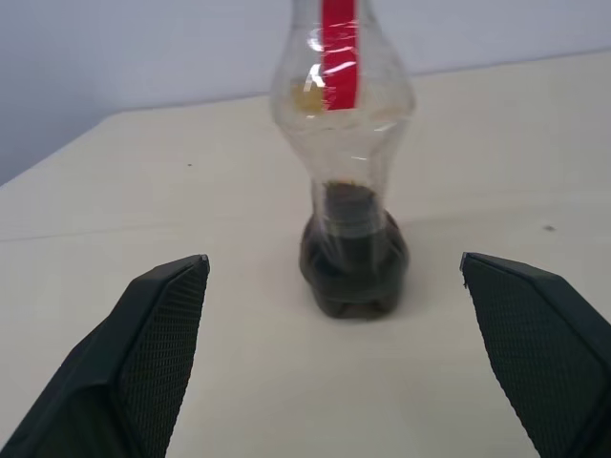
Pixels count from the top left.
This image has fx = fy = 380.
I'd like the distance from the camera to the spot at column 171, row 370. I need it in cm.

7

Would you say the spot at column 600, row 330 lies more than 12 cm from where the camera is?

No.

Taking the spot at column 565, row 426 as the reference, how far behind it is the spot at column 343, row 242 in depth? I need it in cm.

13

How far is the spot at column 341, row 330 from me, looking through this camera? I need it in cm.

21

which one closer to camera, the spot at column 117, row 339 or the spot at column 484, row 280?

spot at column 117, row 339

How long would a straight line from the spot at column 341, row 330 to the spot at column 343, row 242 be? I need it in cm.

6

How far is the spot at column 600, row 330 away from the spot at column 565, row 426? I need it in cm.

2

